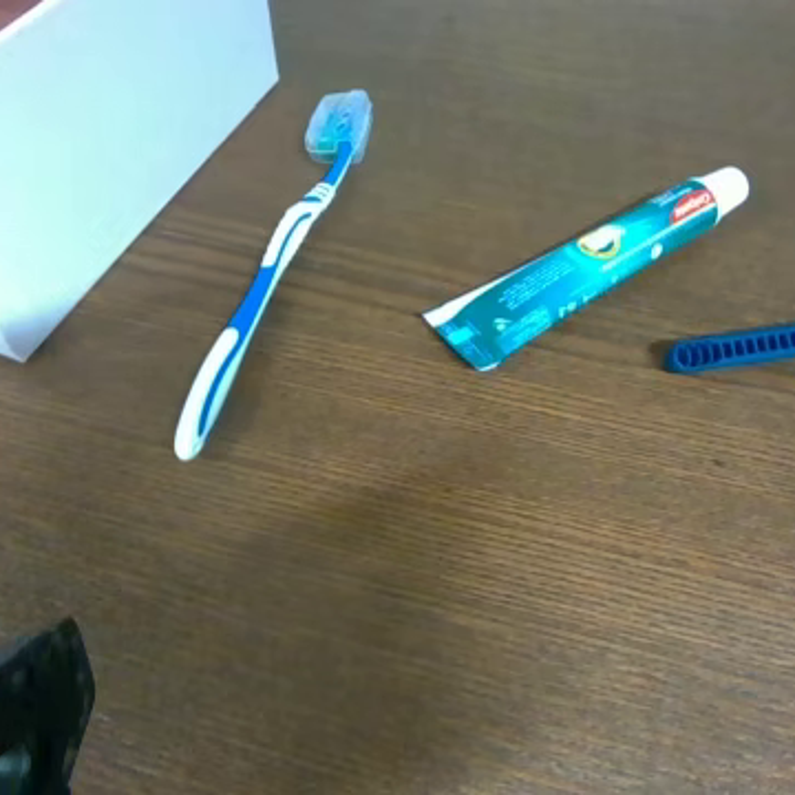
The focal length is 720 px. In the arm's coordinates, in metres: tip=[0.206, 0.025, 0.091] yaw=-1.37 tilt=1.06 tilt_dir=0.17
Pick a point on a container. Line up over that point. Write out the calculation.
Container: at (18, 177)
Going straight down, the gripper lands at: (412, 778)
Offset right in the image ≈ -0.125 m
Offset up in the image ≈ 0.153 m
Image right, in the arm's axes = (cos(yaw), sin(yaw)) = (cos(-1.37), sin(-1.37)) = (0.199, -0.980)
Image up, in the arm's axes = (-sin(yaw), cos(yaw)) = (0.980, 0.199)
Move = offset right · image right + offset up · image up = -0.125 · (0.199, -0.980) + 0.153 · (0.980, 0.199) = (0.125, 0.153) m
New position = tip + move = (0.206, 0.025) + (0.125, 0.153) = (0.331, 0.178) m
Length of the move = √(0.125² + 0.153²) = 0.198 m
Lined up before moving (within 0.02 m)? 0.198 ≥ 0.02, so no
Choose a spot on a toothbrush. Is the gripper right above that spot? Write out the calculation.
Toothbrush: at (263, 277)
Going straight down, the gripper lands at: (412, 778)
Offset right in the image ≈ -0.057 m
Offset up in the image ≈ 0.160 m
Image right, in the arm's axes = (cos(yaw), sin(yaw)) = (cos(-1.37), sin(-1.37)) = (0.199, -0.980)
Image up, in the arm's axes = (-sin(yaw), cos(yaw)) = (0.980, 0.199)
Move = offset right · image right + offset up · image up = -0.057 · (0.199, -0.980) + 0.160 · (0.980, 0.199) = (0.145, 0.088) m
New position = tip + move = (0.206, 0.025) + (0.145, 0.088) = (0.351, 0.113) m
Length of the move = √(0.145² + 0.088²) = 0.170 m
Lined up (within 0.02 m)? 0.170 ≥ 0.02, so no
